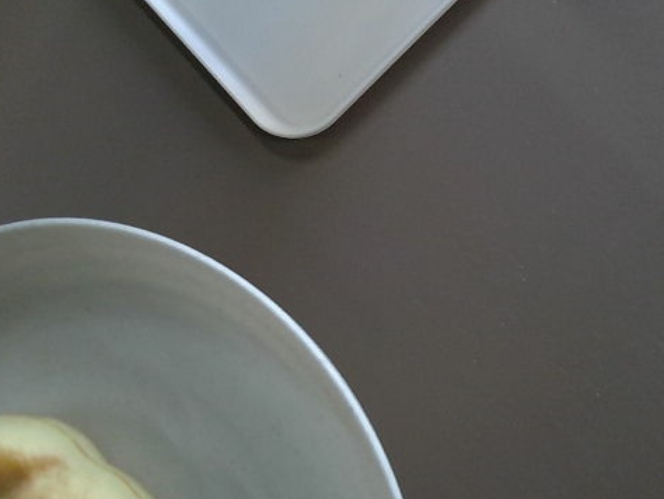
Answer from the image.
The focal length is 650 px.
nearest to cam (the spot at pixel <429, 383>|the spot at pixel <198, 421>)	spot at pixel <198, 421>
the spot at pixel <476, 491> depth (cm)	34.2
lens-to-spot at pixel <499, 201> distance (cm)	35.6
